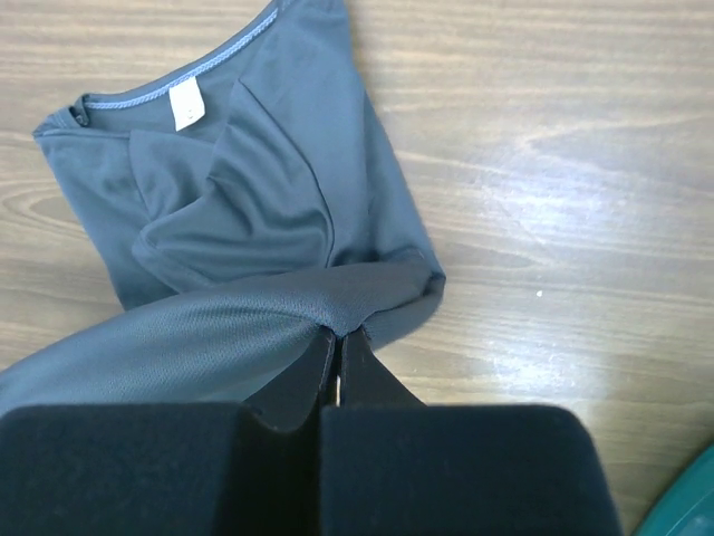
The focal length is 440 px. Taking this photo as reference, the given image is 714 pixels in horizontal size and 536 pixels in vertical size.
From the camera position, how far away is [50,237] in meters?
0.32

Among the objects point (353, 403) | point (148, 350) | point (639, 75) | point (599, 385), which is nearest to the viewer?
point (353, 403)

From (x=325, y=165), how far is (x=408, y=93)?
0.225 ft

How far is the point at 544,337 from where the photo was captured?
284 mm

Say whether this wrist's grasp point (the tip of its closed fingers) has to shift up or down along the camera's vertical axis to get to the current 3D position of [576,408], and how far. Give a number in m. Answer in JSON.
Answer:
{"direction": "down", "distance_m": 0.072}

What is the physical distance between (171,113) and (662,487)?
41.3 cm

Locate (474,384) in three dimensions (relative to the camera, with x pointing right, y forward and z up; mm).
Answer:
(78, 296, -77)

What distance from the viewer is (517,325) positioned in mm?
285

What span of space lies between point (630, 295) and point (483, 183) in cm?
11.6

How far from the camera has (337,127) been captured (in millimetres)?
276

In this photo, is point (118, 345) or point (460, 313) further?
point (460, 313)

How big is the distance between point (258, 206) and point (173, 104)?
0.09m

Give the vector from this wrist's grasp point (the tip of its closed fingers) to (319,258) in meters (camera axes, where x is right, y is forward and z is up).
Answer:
(-0.021, 0.143, 0.028)

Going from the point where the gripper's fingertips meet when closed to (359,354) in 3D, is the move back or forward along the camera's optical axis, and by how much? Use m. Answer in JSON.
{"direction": "back", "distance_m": 0.039}

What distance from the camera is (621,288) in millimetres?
272

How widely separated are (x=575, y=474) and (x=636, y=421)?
0.32 meters

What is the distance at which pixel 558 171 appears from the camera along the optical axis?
26.6 cm

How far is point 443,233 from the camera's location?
0.924 ft

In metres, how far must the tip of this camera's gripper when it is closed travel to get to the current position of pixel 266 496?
0.10

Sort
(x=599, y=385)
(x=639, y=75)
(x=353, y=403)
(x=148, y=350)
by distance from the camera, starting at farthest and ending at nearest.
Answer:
(x=599, y=385), (x=639, y=75), (x=148, y=350), (x=353, y=403)

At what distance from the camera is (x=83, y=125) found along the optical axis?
0.30 m

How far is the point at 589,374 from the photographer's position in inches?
11.18

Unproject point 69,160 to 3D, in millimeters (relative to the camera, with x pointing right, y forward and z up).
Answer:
(-204, 304, 77)

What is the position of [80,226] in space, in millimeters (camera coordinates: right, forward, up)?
(-204, 316, 32)

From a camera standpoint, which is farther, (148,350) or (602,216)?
(602,216)

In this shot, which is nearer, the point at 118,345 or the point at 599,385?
the point at 118,345

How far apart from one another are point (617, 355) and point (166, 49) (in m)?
0.35
